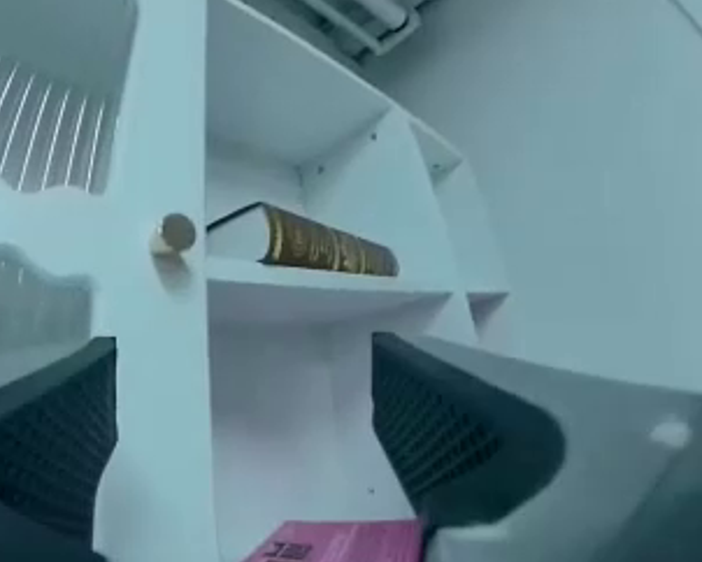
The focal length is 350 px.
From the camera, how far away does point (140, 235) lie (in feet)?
0.519

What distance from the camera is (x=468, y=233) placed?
0.786 metres

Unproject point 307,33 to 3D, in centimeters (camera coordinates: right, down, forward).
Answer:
(-12.4, -91.2, 109.1)

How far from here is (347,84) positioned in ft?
1.587

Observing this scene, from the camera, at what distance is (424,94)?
1220mm

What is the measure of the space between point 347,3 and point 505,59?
0.580 metres

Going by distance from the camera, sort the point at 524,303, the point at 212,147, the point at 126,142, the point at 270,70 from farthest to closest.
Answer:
1. the point at 524,303
2. the point at 212,147
3. the point at 270,70
4. the point at 126,142

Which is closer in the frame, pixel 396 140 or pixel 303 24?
pixel 396 140

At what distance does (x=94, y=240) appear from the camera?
5.46 inches

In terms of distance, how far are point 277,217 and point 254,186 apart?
366 millimetres

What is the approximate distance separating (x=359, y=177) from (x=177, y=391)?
0.522 m

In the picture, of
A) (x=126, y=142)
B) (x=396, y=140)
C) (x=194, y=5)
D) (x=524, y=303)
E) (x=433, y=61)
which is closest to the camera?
(x=126, y=142)

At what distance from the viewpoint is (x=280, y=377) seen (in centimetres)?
53.9

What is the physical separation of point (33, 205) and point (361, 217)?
526mm

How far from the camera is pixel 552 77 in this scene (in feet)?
3.138

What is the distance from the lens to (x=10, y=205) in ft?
0.352

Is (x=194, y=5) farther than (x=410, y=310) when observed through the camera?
No

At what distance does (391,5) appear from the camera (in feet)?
3.094

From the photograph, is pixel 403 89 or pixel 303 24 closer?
pixel 303 24

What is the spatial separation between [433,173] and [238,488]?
0.720m

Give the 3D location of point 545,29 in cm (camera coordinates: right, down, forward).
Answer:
(69.7, -76.0, 94.3)

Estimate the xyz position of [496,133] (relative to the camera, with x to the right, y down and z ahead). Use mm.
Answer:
(491, -446, 1078)

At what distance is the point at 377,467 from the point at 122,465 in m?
0.497
